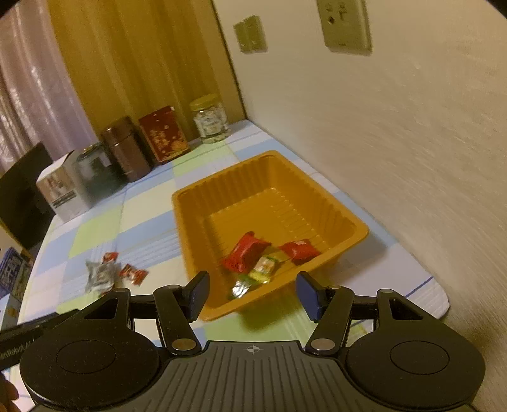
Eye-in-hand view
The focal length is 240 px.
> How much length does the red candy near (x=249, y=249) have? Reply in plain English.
It's about 5.8 cm long.
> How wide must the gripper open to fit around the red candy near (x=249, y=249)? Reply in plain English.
roughly 3.8 cm
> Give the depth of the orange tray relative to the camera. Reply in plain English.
It's roughly 45.3 cm from the lens.
